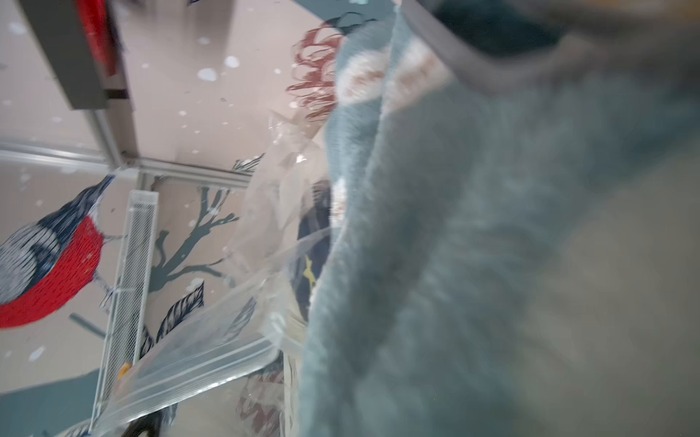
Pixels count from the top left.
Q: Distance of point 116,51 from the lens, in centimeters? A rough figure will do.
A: 25 cm
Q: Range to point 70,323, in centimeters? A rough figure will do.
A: 54 cm
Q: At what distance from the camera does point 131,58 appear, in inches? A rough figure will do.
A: 17 in
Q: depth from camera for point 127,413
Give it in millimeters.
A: 223 mm
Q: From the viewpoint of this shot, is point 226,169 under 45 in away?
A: Yep
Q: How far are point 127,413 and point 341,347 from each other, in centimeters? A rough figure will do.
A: 27 cm
